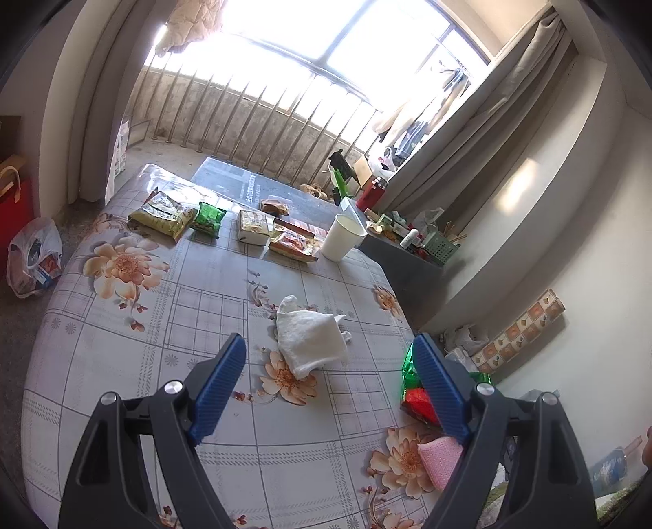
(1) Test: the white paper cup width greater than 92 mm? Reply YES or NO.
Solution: NO.
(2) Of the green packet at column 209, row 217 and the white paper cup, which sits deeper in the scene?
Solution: The white paper cup.
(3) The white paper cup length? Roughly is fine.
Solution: ~104 mm.
